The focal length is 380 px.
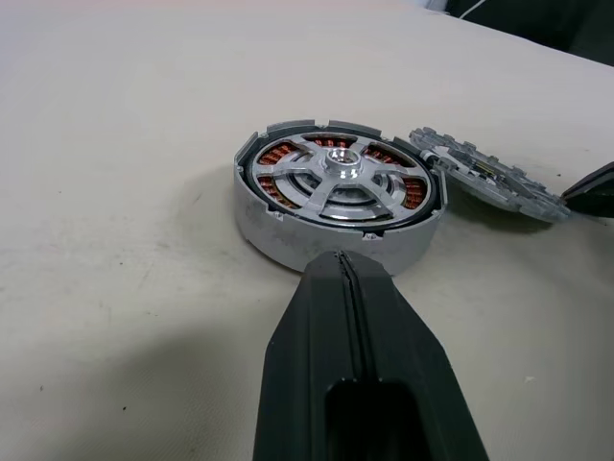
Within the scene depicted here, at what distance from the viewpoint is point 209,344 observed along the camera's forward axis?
11.8cm

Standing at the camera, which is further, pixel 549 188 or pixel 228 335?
pixel 549 188

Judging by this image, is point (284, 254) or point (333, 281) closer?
point (333, 281)

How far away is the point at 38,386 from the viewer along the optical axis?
0.102m

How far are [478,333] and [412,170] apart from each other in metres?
0.079

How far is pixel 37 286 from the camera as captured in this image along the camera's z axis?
12.6cm

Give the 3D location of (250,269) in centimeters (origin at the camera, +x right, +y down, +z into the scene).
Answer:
(-2.1, 1.4, 14.7)

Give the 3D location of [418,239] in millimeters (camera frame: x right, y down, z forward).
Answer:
(45, 3, 152)

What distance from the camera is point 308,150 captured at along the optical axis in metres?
0.177

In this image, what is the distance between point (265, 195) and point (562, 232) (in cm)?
16.0

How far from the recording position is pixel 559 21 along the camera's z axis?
2.771 ft

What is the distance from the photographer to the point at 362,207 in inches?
5.98

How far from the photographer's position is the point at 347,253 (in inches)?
3.69

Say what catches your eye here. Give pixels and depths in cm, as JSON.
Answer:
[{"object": "spoked rotor", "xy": [340, 173], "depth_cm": 16.1}, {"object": "motor housing", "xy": [287, 236], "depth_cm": 14.0}]

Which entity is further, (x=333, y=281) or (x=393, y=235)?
(x=393, y=235)

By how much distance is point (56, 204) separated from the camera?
158 millimetres

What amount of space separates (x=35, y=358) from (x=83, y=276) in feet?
0.105

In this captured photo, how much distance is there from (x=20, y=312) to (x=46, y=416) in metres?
0.038
